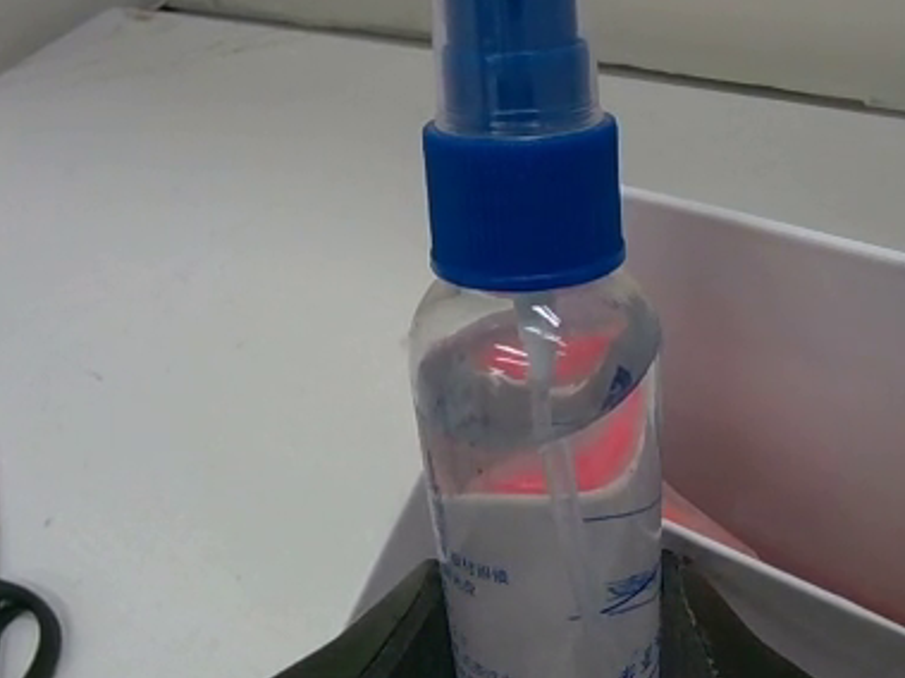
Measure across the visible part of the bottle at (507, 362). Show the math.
Real size ≈ 2.9 cm
Opposite edges: (411, 363), (655, 362)
Apparent size = √((655 - 411)² + (363 - 362)²) = 244 px
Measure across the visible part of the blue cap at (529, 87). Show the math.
Real size ≈ 1.6 cm
Opposite edges: (441, 94), (594, 83)
Apparent size = √((594 - 441)² + (94 - 83)²) = 153 px
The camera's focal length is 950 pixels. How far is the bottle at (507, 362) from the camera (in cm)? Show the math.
Distance = focal length × real size / apparent size = 950 × 2.9 / 244 = 11.3 cm
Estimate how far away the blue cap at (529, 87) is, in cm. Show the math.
Distance = focal length × real size / apparent size = 950 × 1.6 / 153 = 9.9 cm
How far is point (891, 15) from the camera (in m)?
0.40
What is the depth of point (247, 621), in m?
0.30
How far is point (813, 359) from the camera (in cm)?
16.6
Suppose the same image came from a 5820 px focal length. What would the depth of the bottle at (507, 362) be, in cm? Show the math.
Distance = focal length × real size / apparent size = 5820 × 2.9 / 244 = 69.2 cm
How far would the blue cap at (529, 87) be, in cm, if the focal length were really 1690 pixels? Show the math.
Distance = focal length × real size / apparent size = 1690 × 1.6 / 153 = 17.7 cm
